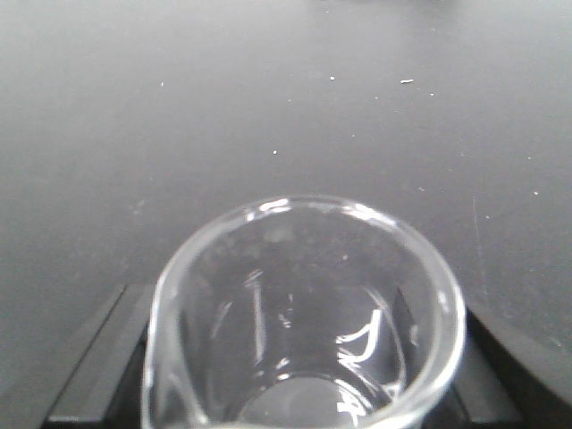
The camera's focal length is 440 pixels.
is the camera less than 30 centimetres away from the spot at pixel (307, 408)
Yes.
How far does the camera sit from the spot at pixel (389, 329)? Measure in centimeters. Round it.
~10 centimetres.
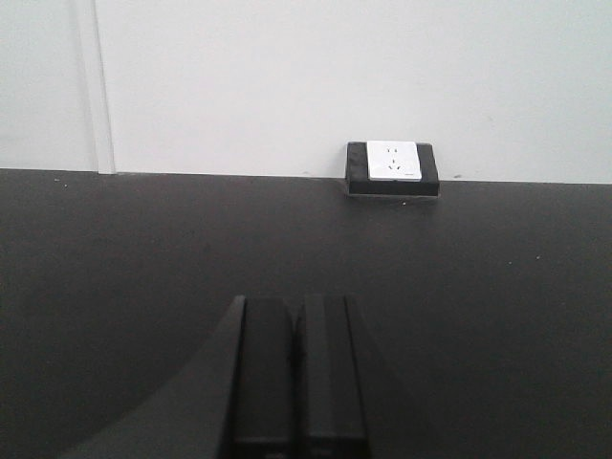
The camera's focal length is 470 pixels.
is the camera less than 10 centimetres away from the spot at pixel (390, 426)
Yes.
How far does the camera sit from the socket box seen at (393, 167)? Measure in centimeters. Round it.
~78 centimetres.
